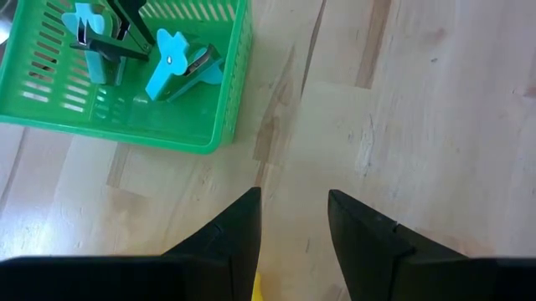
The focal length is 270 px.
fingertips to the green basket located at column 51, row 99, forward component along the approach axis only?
Close to 95 mm.

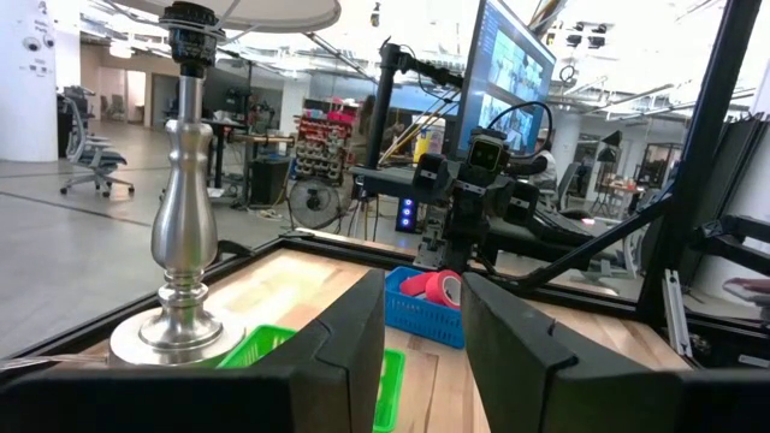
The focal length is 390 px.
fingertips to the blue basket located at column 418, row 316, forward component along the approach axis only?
Close to 338 mm.

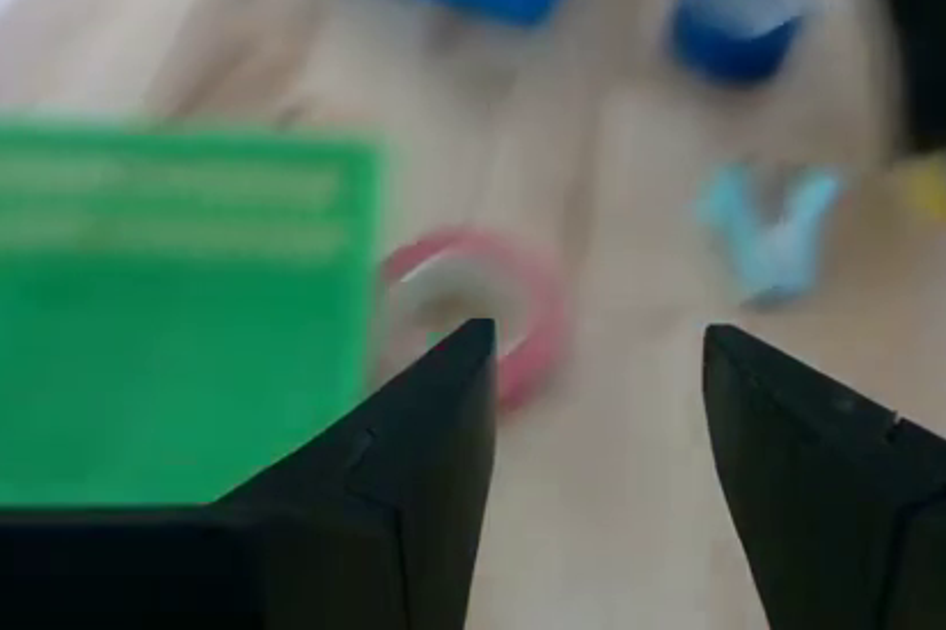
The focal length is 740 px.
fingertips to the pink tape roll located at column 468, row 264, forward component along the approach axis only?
Close to 136 mm.

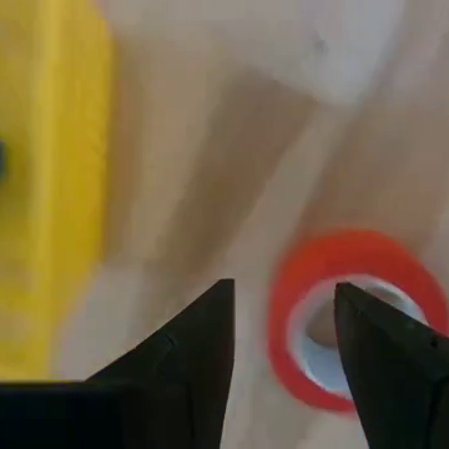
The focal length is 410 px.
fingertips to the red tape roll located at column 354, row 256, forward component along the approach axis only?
Close to 29 mm.

